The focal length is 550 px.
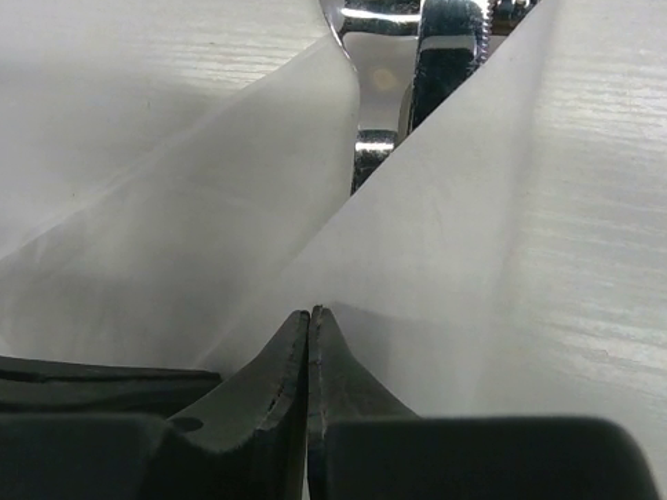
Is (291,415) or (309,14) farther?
(309,14)

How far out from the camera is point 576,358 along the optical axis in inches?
6.09

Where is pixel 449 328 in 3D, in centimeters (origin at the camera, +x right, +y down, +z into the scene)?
(3.3, 2.3, 15.7)

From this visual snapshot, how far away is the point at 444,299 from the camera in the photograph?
156mm

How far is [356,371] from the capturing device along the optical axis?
99mm

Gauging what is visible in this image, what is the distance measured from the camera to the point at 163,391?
0.15m

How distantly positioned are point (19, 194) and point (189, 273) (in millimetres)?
66

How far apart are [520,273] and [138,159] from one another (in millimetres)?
121

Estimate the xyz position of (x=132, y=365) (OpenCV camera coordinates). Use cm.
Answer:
(-6.9, 4.0, 18.5)

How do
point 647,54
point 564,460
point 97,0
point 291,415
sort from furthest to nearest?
point 97,0, point 647,54, point 291,415, point 564,460

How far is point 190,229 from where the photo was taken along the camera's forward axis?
172 mm

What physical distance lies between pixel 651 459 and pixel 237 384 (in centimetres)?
13.1

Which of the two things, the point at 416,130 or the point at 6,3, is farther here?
the point at 6,3

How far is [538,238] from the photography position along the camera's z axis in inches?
5.93

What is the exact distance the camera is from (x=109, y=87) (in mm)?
169

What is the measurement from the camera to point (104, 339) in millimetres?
186

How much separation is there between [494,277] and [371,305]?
0.04 m

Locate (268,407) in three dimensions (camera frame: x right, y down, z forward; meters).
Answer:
(-0.010, 0.024, 0.083)

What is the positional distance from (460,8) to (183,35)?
3.15 inches

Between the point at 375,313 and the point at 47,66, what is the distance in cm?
13.0

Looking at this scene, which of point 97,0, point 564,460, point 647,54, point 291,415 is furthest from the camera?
point 97,0

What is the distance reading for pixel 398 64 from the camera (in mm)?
145
